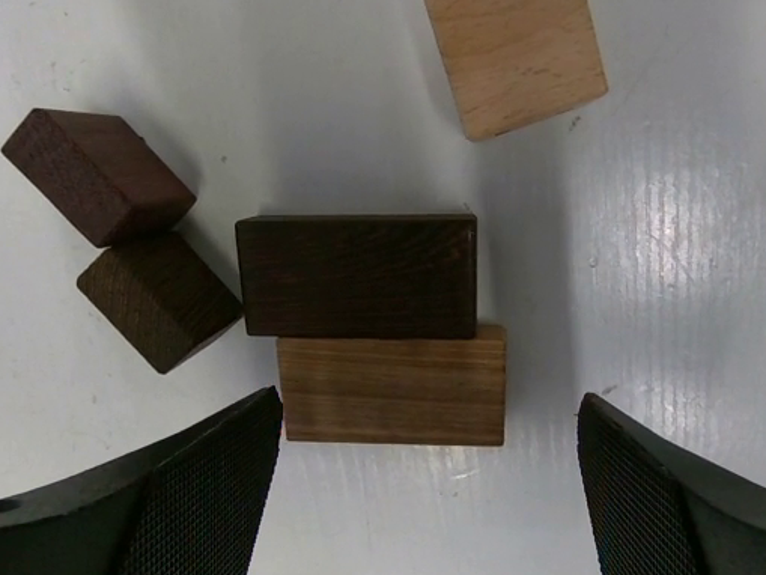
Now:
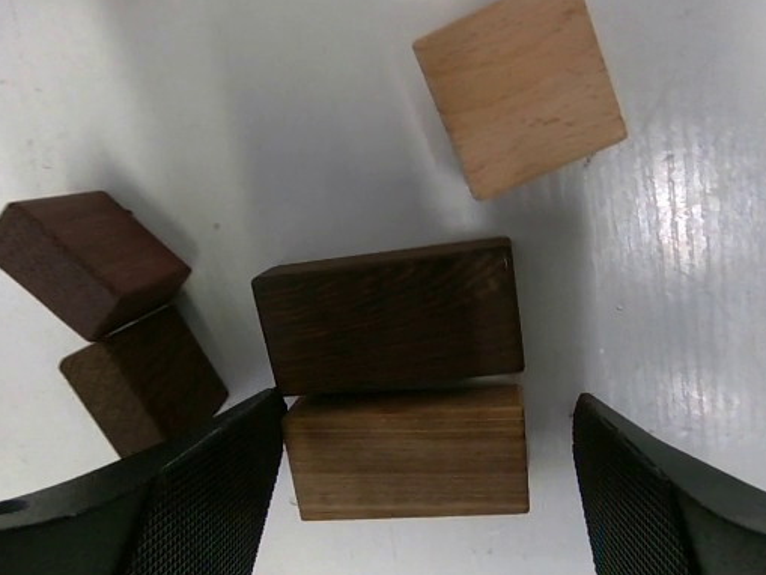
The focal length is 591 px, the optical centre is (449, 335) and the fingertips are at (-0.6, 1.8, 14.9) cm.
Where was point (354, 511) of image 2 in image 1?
[337, 434]
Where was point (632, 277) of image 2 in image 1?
[606, 237]
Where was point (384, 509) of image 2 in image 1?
[365, 434]
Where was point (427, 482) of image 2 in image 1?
[410, 409]
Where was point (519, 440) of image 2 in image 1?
[499, 373]
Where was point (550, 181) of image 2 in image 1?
[536, 137]
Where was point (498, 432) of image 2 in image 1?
[480, 364]
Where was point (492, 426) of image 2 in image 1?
[475, 358]
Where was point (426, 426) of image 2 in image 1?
[412, 354]
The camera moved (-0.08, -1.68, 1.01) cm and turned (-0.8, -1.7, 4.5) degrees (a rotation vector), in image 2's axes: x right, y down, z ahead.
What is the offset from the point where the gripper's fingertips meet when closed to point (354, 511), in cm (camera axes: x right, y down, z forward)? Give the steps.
Match in image 1: (337, 434)
Lens distortion: small
Without the rotation = (337, 434) rotated by (0.8, 1.7, -4.5) degrees = (363, 433)
Parallax in y = 433 - 511 = -78 px
Pixels from centre = 433 - 335 = 98 px
Depth = (focal length × move down - pixels from centre × move ahead) / parallax = (591 × (-1.68) - 98 × 1.01) / (-78) = (-992.88 - 98.98) / (-78) = -1091.86 / (-78) = 14.0 cm
Right of the camera = (x - centre x) × depth / focal length = (354 - 449) × 14.0 / 591 = -2.3 cm
Down from the camera = (y - centre y) × depth / focal length = (511 - 335) × 14.0 / 591 = 4.2 cm
From the fingertips = (right, down, depth) - fingertips = (-2.3, 4.2, 14.0) - (-0.6, 1.8, 14.9) = (-1.7, 2.4, -0.9) cm
Between the fingers? yes
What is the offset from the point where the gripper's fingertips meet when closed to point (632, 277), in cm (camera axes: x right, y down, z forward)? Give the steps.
Match in image 1: (606, 237)
Lens distortion: small
Without the rotation = (606, 237) rotated by (0.8, 1.7, -4.5) degrees = (617, 215)
Parallax in y = 215 - 277 = -62 px
Pixels from centre = 215 - 335 = -120 px
Depth = (focal length × move down - pixels from centre × move ahead) / parallax = (591 × (-1.68) - (-120) × 1.01) / (-62) = (-992.88 - (-121.2)) / (-62) = -871.68 / (-62) = 14.1 cm
Right of the camera = (x - centre x) × depth / focal length = (632 - 449) × 14.1 / 591 = 4.4 cm
Down from the camera = (y - centre y) × depth / focal length = (277 - 335) × 14.1 / 591 = -1.4 cm
From the fingertips = (right, down, depth) - fingertips = (4.4, -1.4, 14.1) - (-0.6, 1.8, 14.9) = (5.0, -3.2, -0.8) cm
Between the fingers? no
